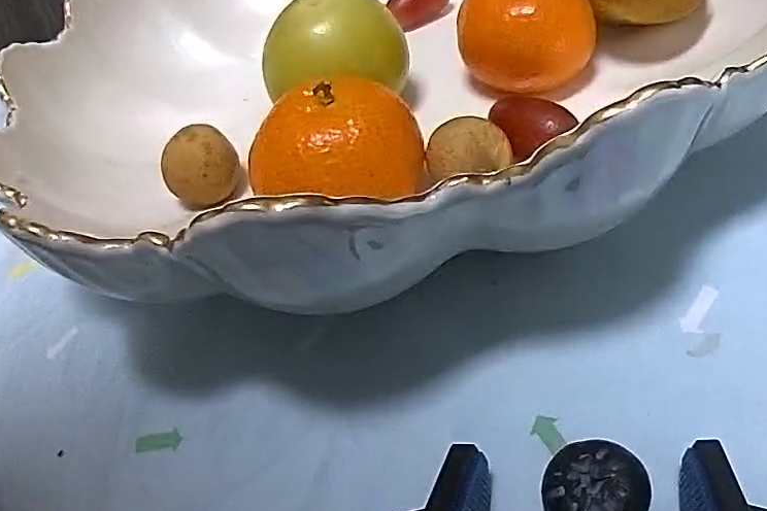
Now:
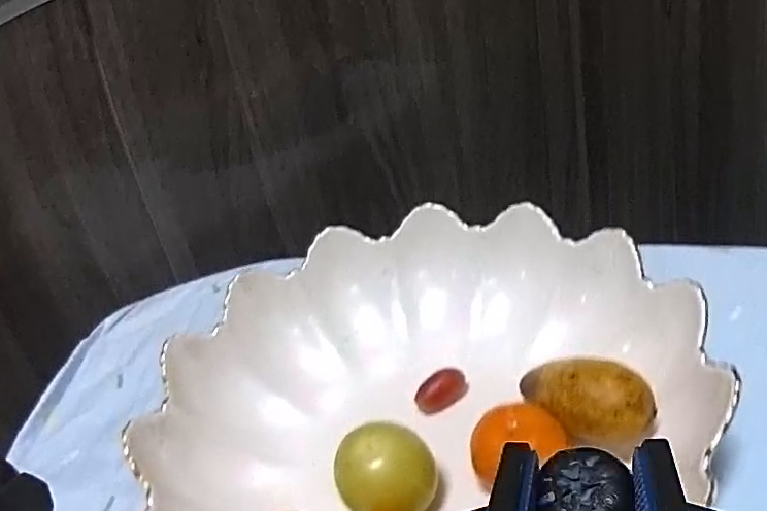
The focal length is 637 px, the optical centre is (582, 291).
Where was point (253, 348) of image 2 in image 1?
out of view
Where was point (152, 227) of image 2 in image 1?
out of view
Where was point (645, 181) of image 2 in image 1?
out of view
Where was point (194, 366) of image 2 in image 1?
[107, 0]
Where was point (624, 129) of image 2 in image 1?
out of view
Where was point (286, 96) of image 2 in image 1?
out of view
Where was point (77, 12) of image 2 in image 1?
out of view
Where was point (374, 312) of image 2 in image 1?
out of view
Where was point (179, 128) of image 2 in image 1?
out of view
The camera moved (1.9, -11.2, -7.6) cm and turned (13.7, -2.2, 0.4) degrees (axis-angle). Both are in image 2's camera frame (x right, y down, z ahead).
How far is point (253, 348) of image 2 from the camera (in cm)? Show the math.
Same point in image 1: out of view, so can't triangulate
Estimated depth: about 33.1 cm
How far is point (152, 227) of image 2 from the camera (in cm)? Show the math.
Same point in image 1: out of view, so can't triangulate
Estimated depth: about 46.5 cm
